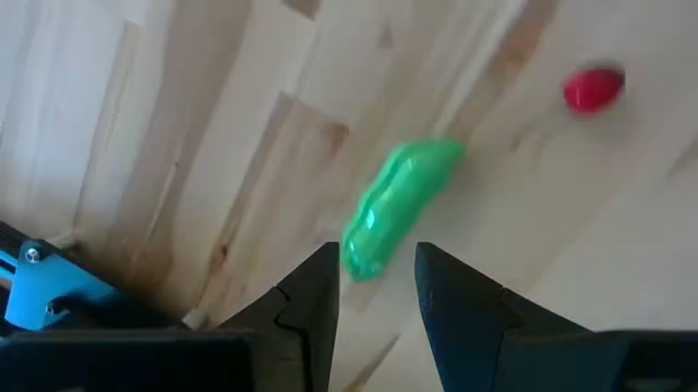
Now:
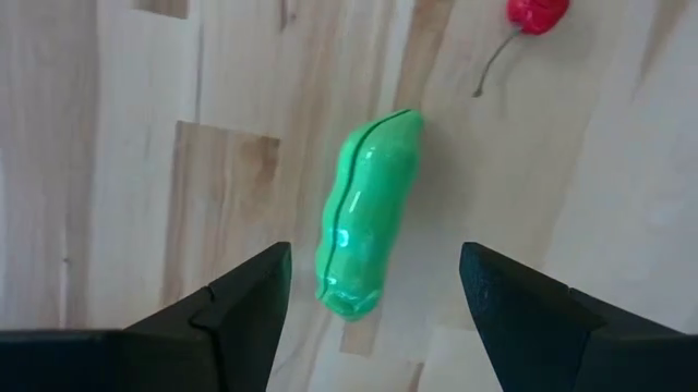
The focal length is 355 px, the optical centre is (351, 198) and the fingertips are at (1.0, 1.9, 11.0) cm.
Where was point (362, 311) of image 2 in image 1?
[365, 276]
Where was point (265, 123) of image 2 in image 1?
[344, 114]
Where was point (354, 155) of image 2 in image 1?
[400, 161]
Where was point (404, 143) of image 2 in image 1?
[439, 165]
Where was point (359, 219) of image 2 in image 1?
[386, 209]
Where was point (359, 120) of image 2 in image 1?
[415, 133]
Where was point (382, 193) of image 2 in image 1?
[410, 196]
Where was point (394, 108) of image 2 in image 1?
[445, 133]
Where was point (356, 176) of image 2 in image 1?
[395, 177]
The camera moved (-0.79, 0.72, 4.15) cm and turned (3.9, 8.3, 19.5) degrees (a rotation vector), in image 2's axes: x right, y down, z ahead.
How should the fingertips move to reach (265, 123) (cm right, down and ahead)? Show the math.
Match in image 1: (344, 114)
Lens distortion: small
With the camera's turn undone = (344, 114) rotated by (-3.9, -8.3, -19.5) degrees = (270, 153)
Disparity in y = 153 - 123 = 30 px
Pixels from centre = 153 - 198 = -45 px
Depth = (focal length * move down - pixels from centre * move ahead) / disparity = (355 * 0.72 - (-45) * 4.15) / 30 = (255.6 - (-186.75)) / 30 = 442.35 / 30 = 14.7 cm
Right of the camera = (x - centre x) * depth / focal length = (265 - 351) * 14.7 / 355 = -3.6 cm
Down from the camera = (y - centre y) * depth / focal length = (123 - 198) * 14.7 / 355 = -3.1 cm
From the fingertips = (right, down, depth) - fingertips = (-3.6, -3.1, 14.7) - (1.0, 1.9, 11.0) = (-4.6, -5.0, 3.7) cm
Between the fingers? no
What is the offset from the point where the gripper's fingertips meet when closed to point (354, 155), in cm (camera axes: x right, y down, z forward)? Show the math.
Match in image 1: (400, 161)
Lens distortion: small
With the camera's turn undone = (400, 161) rotated by (-3.9, -8.3, -19.5) degrees = (338, 180)
Disparity in y = 180 - 155 = 25 px
Pixels from centre = 180 - 198 = -18 px
Depth = (focal length * move down - pixels from centre * move ahead) / disparity = (355 * 0.72 - (-18) * 4.15) / 25 = (255.6 - (-74.7)) / 25 = 330.3 / 25 = 13.2 cm
Right of the camera = (x - centre x) * depth / focal length = (354 - 351) * 13.2 / 355 = 0.1 cm
Down from the camera = (y - centre y) * depth / focal length = (155 - 198) * 13.2 / 355 = -1.6 cm
From the fingertips = (right, down, depth) - fingertips = (0.1, -1.6, 13.2) - (1.0, 1.9, 11.0) = (-0.9, -3.5, 2.2) cm
Between the fingers? no
